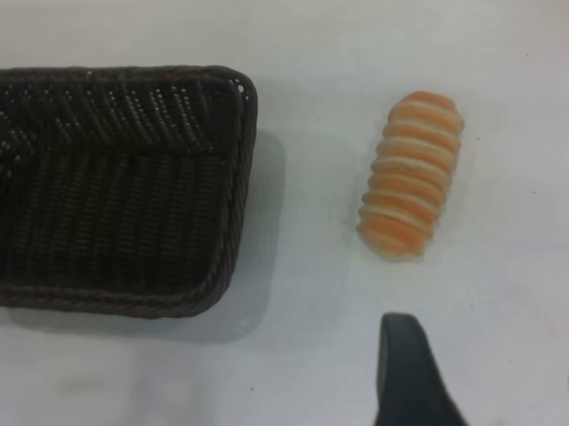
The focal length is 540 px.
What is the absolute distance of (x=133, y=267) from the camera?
458 mm

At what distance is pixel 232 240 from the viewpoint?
368 millimetres

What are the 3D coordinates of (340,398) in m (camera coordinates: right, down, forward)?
(0.044, 0.133, 0.399)

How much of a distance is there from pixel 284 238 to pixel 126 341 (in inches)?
6.11

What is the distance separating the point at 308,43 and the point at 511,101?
0.200 metres

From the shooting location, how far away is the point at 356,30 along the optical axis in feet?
1.756

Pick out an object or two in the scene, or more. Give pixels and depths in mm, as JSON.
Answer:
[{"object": "bread", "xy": [411, 186], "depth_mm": 409}, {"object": "basket", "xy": [242, 169], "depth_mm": 381}]

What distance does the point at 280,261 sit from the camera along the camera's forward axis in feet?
1.482

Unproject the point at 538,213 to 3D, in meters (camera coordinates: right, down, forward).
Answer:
(0.202, -0.003, 0.428)

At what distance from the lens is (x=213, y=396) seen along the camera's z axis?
16.42 inches

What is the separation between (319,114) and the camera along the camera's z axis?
1.654 feet

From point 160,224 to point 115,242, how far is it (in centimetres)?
4.2

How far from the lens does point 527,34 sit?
1.629 feet

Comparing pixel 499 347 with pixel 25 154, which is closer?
pixel 499 347

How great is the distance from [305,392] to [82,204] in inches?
10.20

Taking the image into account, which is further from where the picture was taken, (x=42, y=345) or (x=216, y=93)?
(x=42, y=345)

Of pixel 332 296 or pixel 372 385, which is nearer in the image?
pixel 372 385

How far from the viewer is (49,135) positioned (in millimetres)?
516
